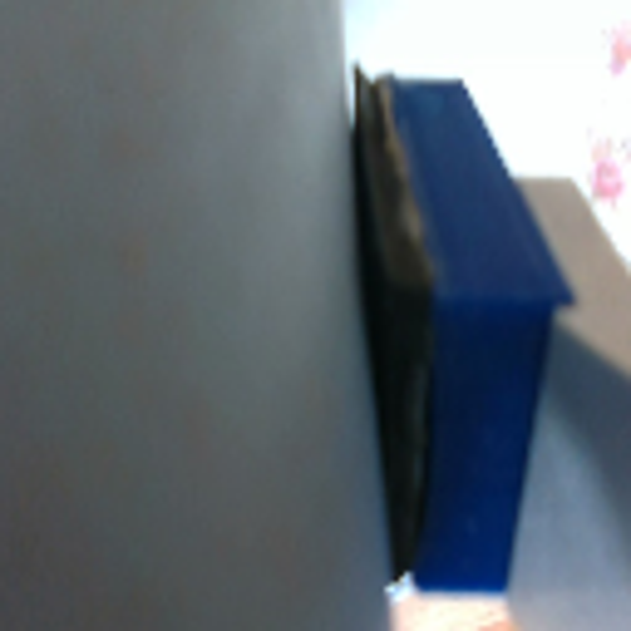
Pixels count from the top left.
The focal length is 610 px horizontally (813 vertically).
Operator: Pixel column 584, row 160: more than 10 cm from the lens or not?
Robot: Yes
Operator: What is the depth value of pixel column 426, row 46?
Robot: About 27.2 cm.
Operator: How far are pixel column 584, row 160 and pixel column 465, row 36 from each other?
Robot: About 6.6 cm.
Operator: Checking: how far is pixel column 465, row 36 from my camera right now?
Robot: The camera is 26.7 cm from pixel column 465, row 36.
